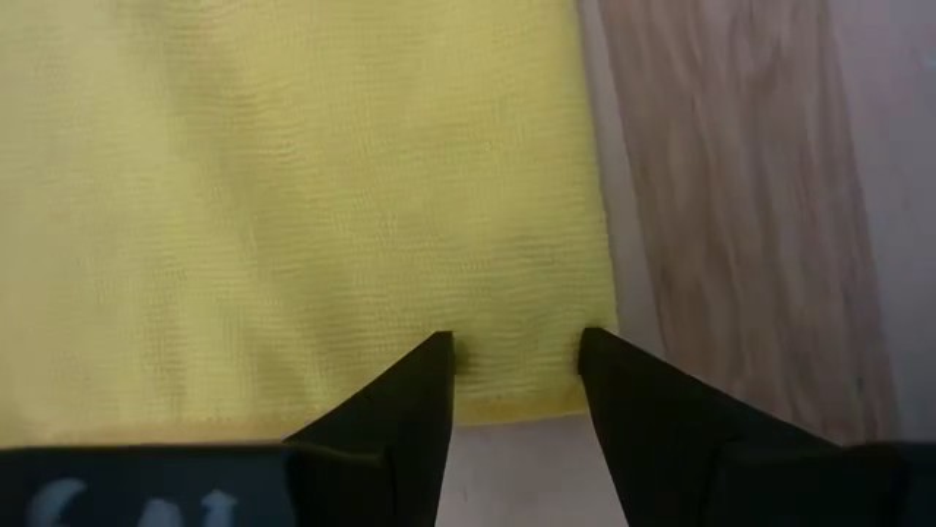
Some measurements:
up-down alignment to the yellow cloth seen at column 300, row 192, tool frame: up: 1.3 in
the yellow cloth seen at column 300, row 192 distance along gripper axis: 0.7 in
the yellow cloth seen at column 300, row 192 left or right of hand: left
